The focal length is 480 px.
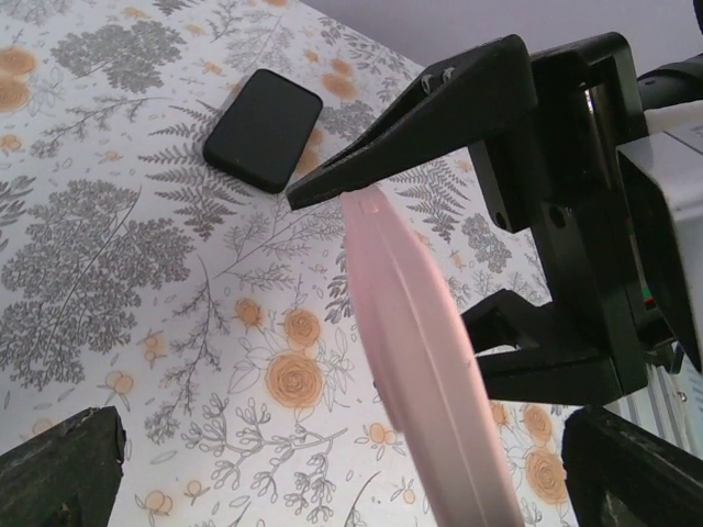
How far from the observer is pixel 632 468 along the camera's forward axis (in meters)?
0.070

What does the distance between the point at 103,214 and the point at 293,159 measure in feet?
0.546

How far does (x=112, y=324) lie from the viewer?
0.281 metres

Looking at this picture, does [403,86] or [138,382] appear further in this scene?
[403,86]

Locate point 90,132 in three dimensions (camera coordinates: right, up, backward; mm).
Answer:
(-201, 101, -355)

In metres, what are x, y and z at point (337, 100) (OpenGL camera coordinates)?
(-0.015, 0.179, -0.521)

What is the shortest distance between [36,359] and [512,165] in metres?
0.260

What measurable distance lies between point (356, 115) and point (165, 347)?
33.5cm

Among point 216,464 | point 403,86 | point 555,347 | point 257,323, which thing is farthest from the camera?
point 403,86

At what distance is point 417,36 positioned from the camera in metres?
0.666

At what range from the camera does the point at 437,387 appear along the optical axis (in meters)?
0.066

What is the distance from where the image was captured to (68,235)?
30.1cm

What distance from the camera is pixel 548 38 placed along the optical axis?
0.653 meters

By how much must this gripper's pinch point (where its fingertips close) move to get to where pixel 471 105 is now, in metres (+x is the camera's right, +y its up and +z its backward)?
(0.035, 0.077, -0.035)

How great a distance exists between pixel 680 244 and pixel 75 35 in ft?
1.584

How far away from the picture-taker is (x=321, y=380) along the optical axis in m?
0.321

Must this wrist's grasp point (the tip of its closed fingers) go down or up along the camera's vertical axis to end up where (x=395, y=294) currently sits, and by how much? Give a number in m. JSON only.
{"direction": "up", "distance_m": 0.030}

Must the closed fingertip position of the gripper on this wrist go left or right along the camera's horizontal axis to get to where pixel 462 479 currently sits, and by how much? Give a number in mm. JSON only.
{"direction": "right", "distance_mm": 18}

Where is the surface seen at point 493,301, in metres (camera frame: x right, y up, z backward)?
(0.060, -0.016, -0.203)

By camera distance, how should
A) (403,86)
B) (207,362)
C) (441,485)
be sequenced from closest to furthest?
(441,485)
(207,362)
(403,86)

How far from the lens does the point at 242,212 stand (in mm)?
374

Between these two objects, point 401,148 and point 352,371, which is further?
point 352,371

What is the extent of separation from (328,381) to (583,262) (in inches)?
8.32

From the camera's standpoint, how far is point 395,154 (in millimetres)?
133

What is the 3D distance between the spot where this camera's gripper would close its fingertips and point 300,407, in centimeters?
21.8

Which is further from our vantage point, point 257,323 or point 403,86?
point 403,86

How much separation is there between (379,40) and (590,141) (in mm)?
605
